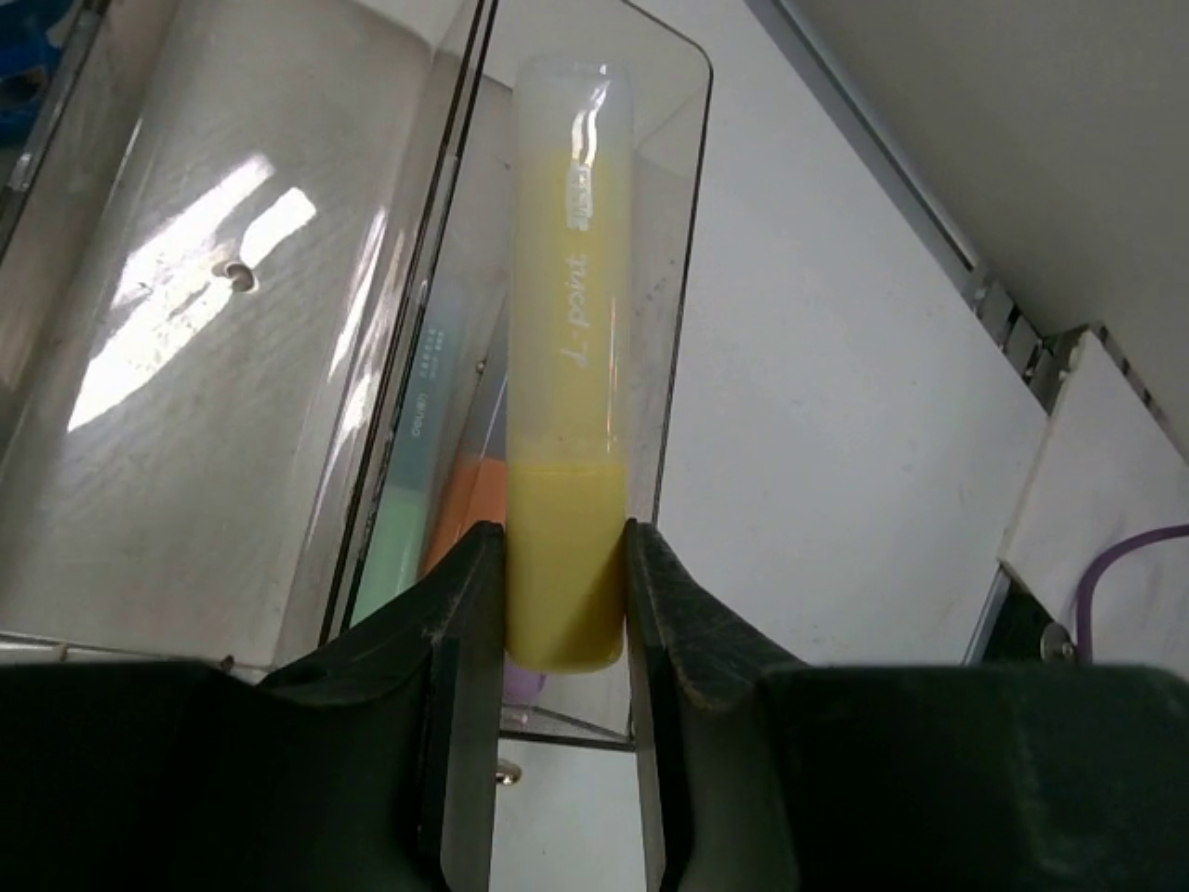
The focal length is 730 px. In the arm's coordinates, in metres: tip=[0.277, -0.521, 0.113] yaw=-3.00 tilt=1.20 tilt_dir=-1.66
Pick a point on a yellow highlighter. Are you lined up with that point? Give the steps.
Yellow highlighter: at (571, 255)
Where the gripper would land if lowered vertically: (571, 535)
Gap right in the image ≈ -0.012 m
Gap up in the image ≈ 0.048 m
Image right, in the arm's axes = (cos(yaw), sin(yaw)) = (cos(-3.00), sin(-3.00)) = (-0.990, -0.141)
Image up, in the arm's axes = (-sin(yaw), cos(yaw)) = (0.141, -0.990)
Move = gap right · image right + gap up · image up = -0.012 · (-0.990, -0.141) + 0.048 · (0.141, -0.990) = (0.019, -0.046) m
New position = tip + move = (0.277, -0.521) + (0.019, -0.046) = (0.296, -0.567) m
Length of the move = √(0.019² + (-0.046)²) = 0.050 m
Lined up (within 0.02 m)? 0.050 ≥ 0.02, so no
